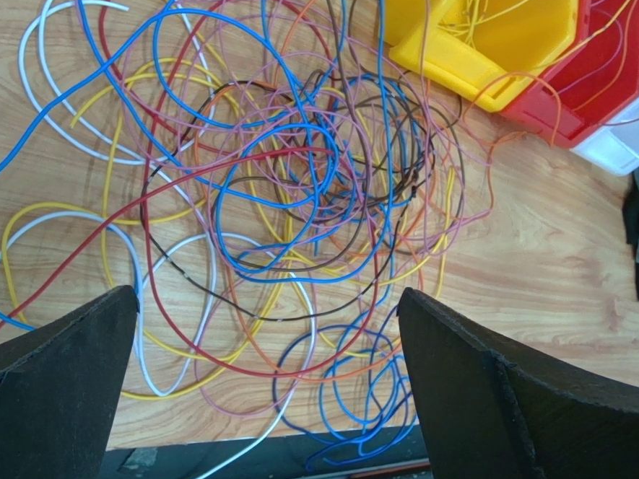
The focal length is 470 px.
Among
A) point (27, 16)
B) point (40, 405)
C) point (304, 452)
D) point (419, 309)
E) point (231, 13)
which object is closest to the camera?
point (40, 405)

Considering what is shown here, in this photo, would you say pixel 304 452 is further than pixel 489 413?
Yes

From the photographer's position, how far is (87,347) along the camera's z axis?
10.3cm

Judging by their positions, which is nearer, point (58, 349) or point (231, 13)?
point (58, 349)

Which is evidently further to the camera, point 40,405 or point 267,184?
point 267,184

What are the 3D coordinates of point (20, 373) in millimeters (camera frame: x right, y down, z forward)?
(-52, 23, 75)

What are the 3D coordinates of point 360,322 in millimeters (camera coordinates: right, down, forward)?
(27, 57, 329)

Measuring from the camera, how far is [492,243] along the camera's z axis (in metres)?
0.430

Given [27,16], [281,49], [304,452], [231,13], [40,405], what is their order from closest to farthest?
1. [40,405]
2. [27,16]
3. [231,13]
4. [281,49]
5. [304,452]

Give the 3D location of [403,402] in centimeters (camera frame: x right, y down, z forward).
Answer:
(6.2, 12.2, 35.9)

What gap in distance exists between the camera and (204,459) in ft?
0.879

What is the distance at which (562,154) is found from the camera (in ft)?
1.656

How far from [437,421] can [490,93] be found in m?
0.296

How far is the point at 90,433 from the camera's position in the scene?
10.6 centimetres

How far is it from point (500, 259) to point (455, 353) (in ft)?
1.170

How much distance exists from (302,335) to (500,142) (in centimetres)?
25.9

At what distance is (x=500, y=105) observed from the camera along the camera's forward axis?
36.8 centimetres

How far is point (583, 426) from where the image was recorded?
66 mm

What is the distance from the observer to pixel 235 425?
26.8cm

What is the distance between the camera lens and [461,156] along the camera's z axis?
394mm

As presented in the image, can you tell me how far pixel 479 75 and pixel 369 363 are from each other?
21.5cm

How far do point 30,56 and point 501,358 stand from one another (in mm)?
216

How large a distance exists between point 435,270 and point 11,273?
29.3cm
